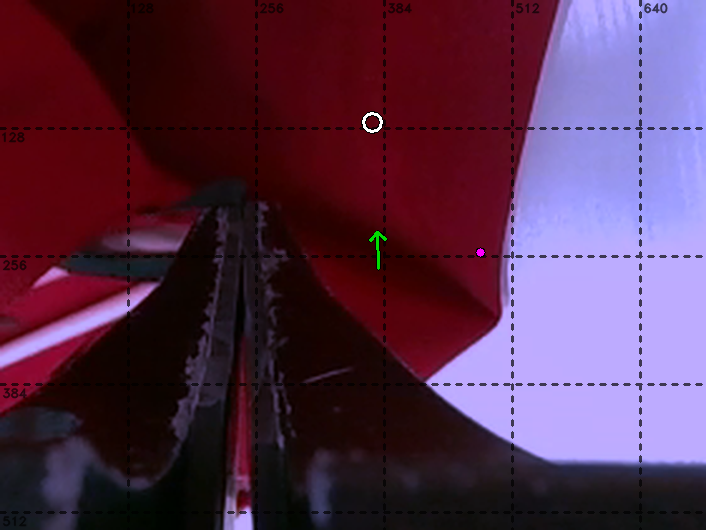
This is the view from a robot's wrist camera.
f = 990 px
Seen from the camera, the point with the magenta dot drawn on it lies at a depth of 0.195 m.
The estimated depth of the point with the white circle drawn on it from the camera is 0.193 m.
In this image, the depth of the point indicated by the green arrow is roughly 0.198 m.
